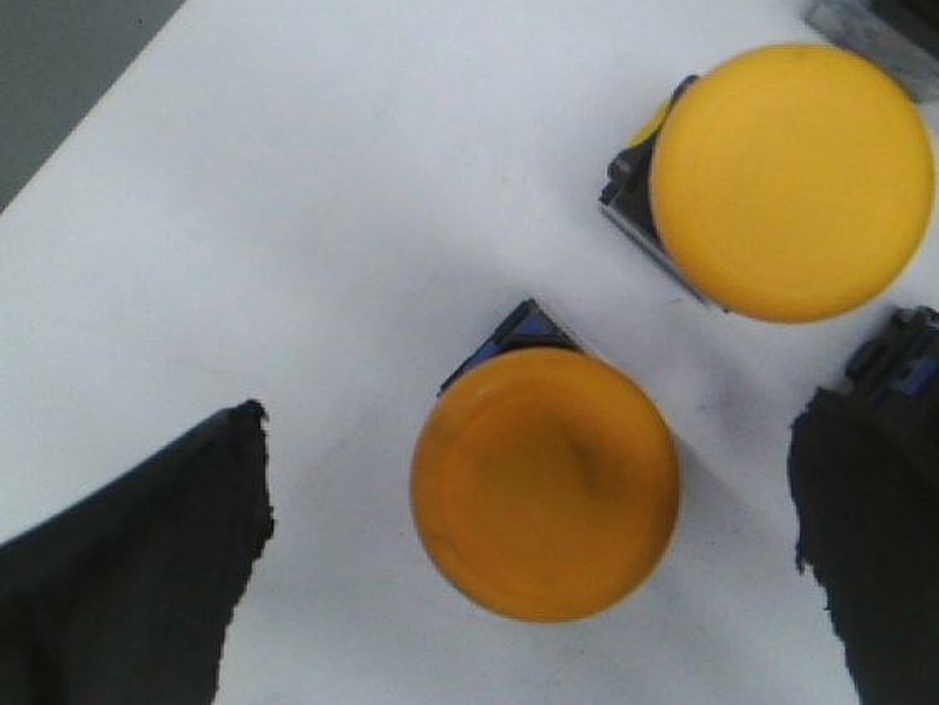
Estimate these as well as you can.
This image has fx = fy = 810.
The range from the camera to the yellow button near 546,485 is 11.3 cm.
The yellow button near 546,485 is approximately 3.8 cm in width.
